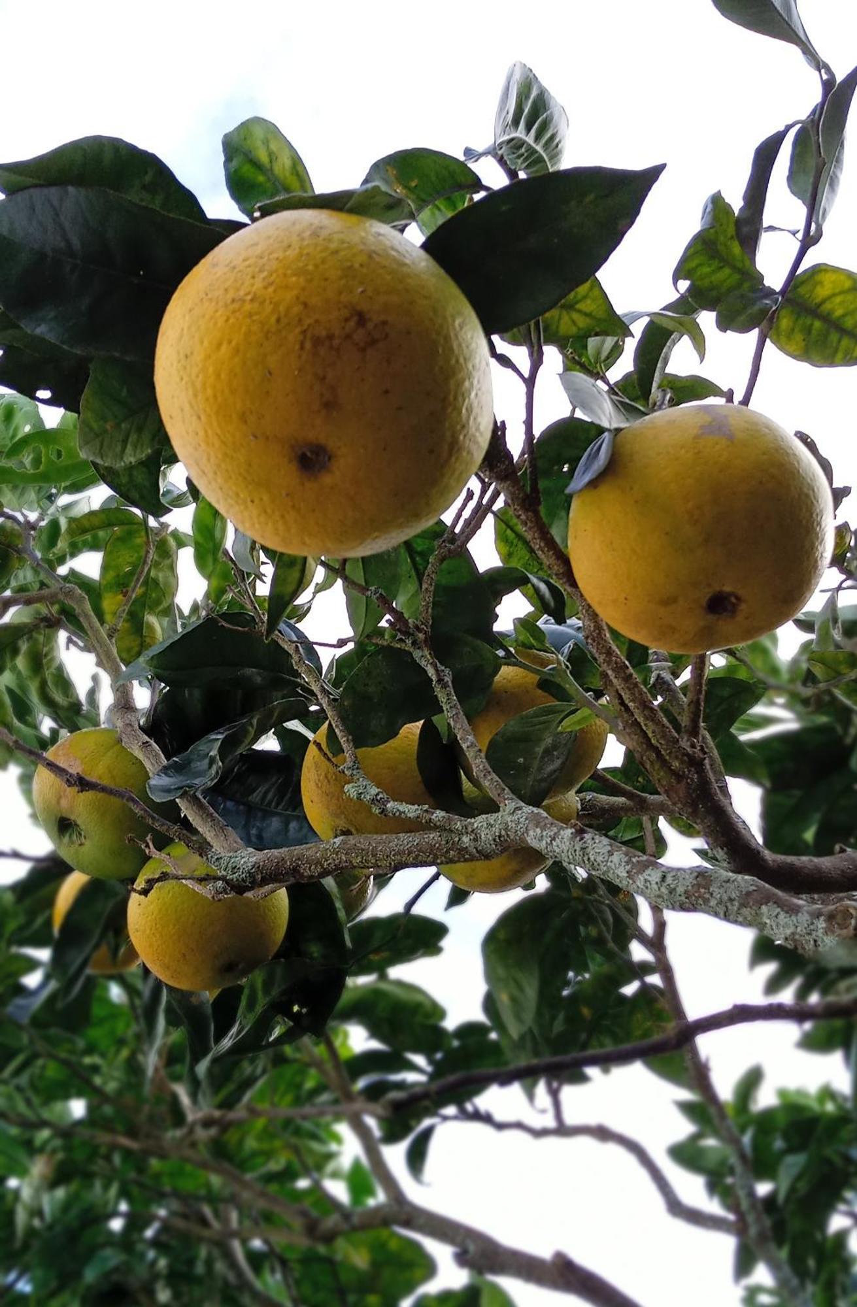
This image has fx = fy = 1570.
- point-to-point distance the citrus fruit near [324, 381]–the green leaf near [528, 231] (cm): 8.1
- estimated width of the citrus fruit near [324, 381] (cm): 8.5
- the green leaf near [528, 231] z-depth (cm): 41.4
